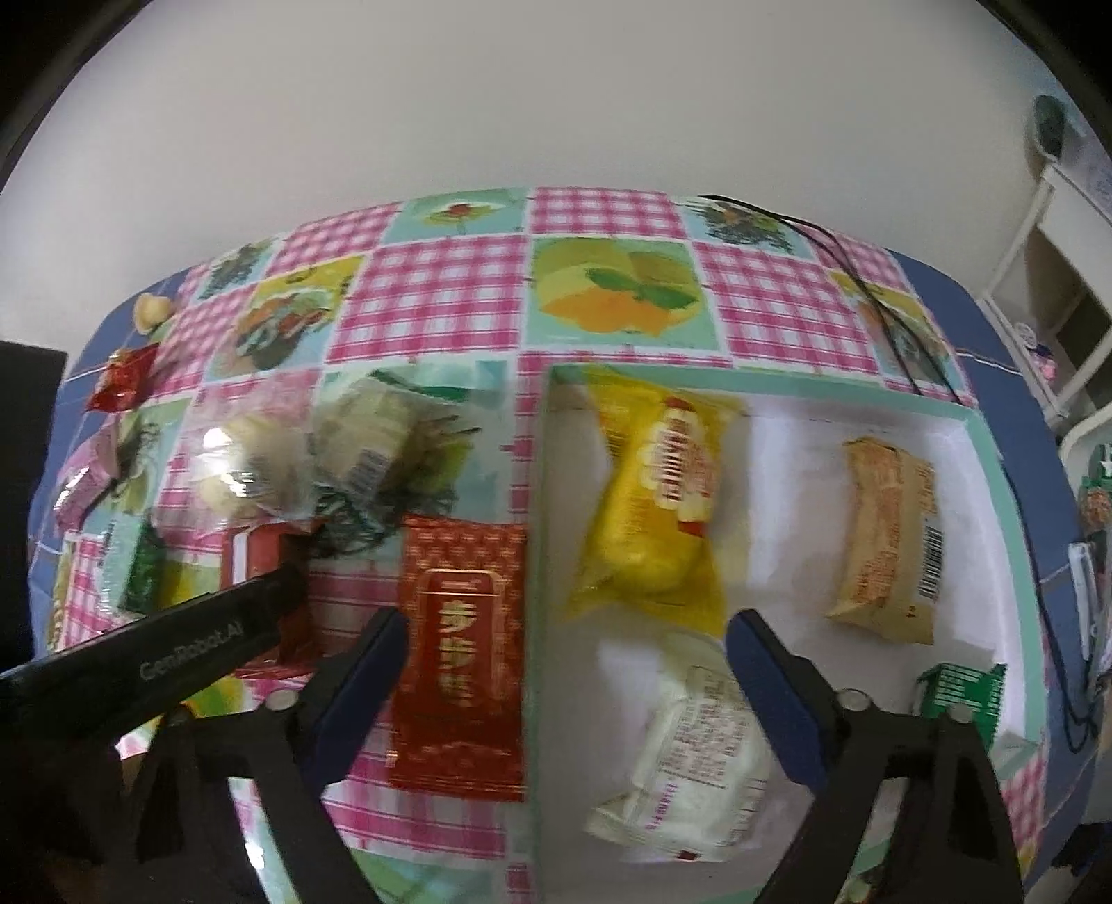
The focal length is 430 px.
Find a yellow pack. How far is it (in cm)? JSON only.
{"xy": [646, 553], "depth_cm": 13.7}
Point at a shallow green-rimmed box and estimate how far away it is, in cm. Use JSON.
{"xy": [782, 519], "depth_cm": 18.3}
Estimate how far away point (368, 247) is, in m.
0.28
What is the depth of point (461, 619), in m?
0.16
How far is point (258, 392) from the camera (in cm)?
22.2
